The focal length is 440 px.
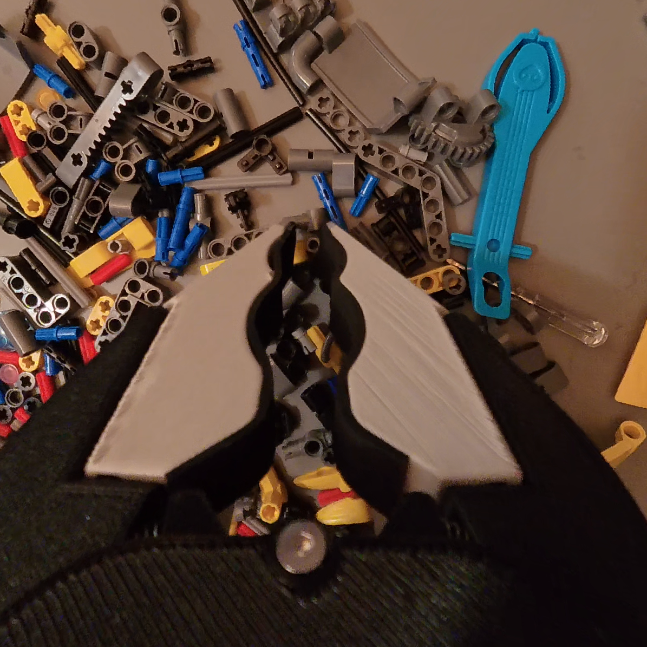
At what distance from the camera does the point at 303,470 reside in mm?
173

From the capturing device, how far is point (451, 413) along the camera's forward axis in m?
0.076

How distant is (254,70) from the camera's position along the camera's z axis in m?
0.145

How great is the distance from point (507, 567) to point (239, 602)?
0.031 meters

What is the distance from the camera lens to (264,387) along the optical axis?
0.079 metres

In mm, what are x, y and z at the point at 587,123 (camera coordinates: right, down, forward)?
(94, -72, 151)

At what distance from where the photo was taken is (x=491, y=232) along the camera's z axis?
14.8 centimetres

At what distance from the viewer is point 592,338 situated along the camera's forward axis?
15.8 cm

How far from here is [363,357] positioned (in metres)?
0.085

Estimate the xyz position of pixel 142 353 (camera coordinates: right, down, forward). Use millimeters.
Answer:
(-35, 5, 84)

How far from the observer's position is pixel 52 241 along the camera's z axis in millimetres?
156

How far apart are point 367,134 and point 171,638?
14.7cm

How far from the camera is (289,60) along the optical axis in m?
0.143

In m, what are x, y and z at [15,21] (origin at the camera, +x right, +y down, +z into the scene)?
(-0.115, -0.113, 0.146)
